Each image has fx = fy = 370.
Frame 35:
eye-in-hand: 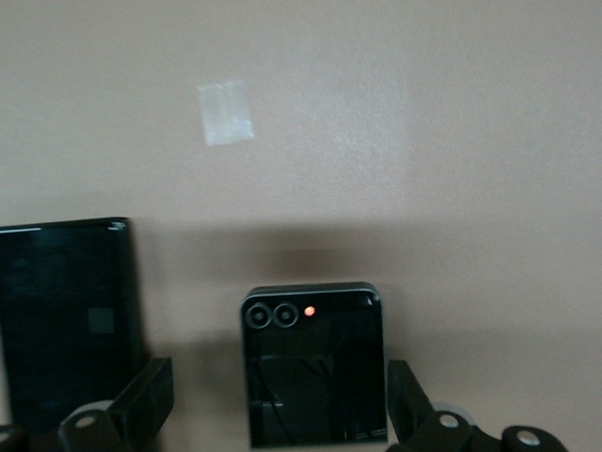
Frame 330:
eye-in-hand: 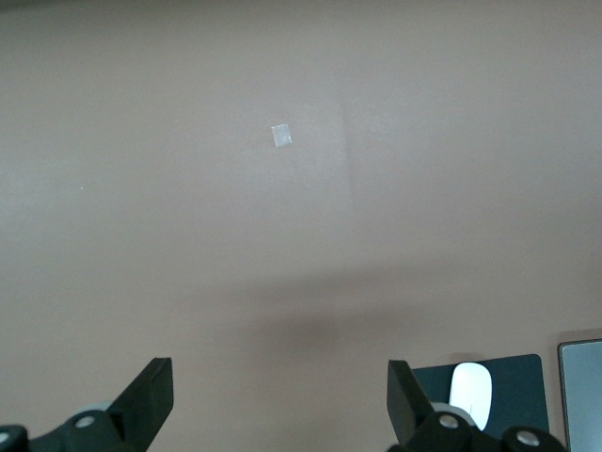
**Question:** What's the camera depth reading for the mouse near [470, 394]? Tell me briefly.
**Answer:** 53.0 cm from the camera.

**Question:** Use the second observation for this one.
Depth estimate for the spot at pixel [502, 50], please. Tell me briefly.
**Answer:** Close to 50.0 cm.

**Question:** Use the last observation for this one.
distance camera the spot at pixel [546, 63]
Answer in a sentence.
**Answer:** I'd say 49.8 cm.

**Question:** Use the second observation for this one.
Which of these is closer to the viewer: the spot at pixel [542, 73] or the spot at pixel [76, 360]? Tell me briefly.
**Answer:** The spot at pixel [542, 73], I think.

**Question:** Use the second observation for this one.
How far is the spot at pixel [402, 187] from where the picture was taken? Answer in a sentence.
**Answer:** Its depth is about 52.9 cm.

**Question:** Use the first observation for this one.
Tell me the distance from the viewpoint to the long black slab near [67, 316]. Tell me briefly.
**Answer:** Estimated at 18.4 cm.

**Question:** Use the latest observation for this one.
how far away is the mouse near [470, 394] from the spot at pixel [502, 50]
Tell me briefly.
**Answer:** Best guess: 49.1 cm.

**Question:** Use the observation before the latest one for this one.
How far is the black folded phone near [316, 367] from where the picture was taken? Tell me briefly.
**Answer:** 16.2 cm.

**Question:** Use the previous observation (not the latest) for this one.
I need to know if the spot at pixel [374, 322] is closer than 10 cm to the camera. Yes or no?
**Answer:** no

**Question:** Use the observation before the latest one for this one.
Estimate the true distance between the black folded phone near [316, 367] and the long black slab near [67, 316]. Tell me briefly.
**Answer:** approx 13.0 cm

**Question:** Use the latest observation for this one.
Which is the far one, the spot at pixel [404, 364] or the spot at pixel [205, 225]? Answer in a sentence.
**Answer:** The spot at pixel [205, 225] is farther.

